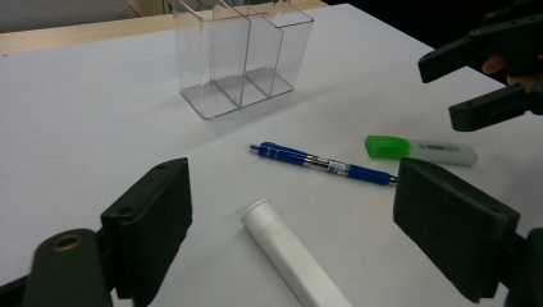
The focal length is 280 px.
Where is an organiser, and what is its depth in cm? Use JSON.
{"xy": [240, 40], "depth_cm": 23.7}
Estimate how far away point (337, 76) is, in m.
0.387
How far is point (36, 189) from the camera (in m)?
0.200
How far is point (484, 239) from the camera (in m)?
0.062
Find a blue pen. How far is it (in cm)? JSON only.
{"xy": [268, 150], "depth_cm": 25.5}
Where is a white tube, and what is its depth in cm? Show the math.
Position in the image: (318, 292)
Opposite edges: (280, 271), (307, 251)
Size in pixels = √((307 − 280)² + (271 − 251)²) = 34 px
Real size ≈ 2.1 cm
Distance from the camera = focal length × real size ÷ size in pixels = 280 × 2.1 ÷ 34 = 17.3 cm
